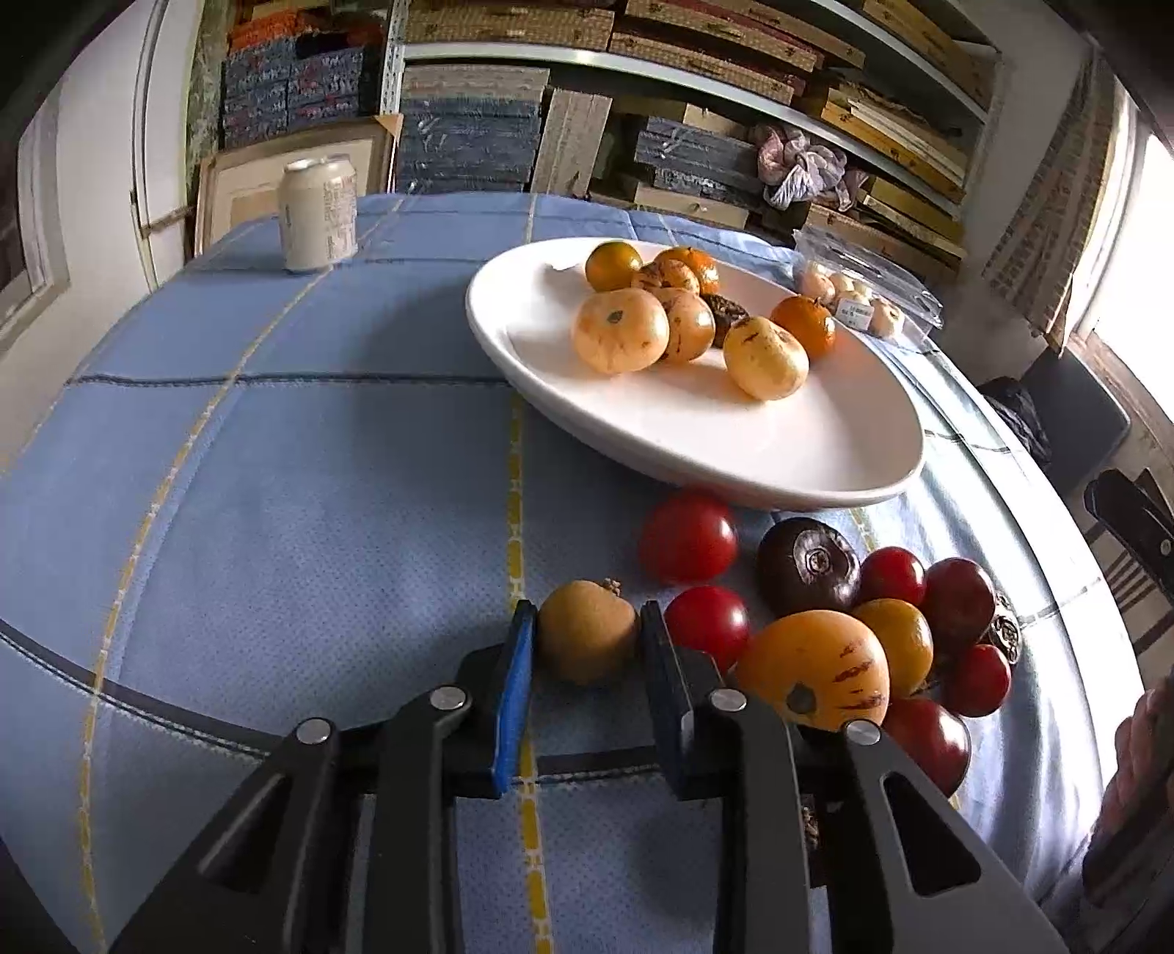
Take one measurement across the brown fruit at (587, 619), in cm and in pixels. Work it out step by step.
Physical span ~ 2.8 cm
Edge pixels: (587, 579), (589, 684)
Apparent span = sqrt((589 - 587)**2 + (684 - 579)**2) = 105 px
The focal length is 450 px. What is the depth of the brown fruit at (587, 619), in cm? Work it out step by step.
Depth = focal length * physical span / apparent span = 450 * 2.8 / 105 = 12.0 cm
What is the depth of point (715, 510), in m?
0.137
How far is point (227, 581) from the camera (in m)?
0.115
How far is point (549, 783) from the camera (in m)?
0.102
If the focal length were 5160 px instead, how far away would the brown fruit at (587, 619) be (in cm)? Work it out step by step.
Depth = focal length * physical span / apparent span = 5160 * 2.8 / 105 = 137.6 cm
